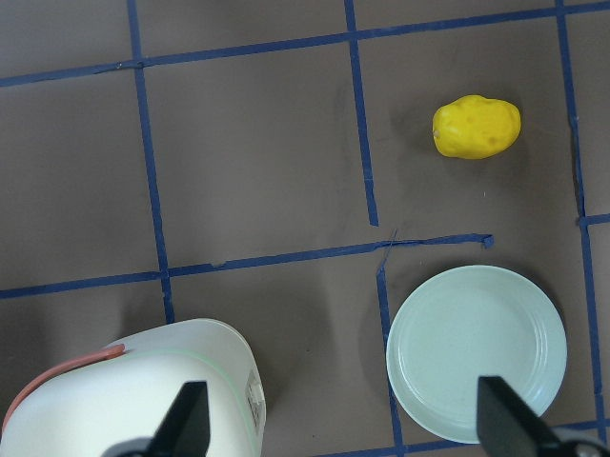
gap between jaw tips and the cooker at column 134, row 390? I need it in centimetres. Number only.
22.6

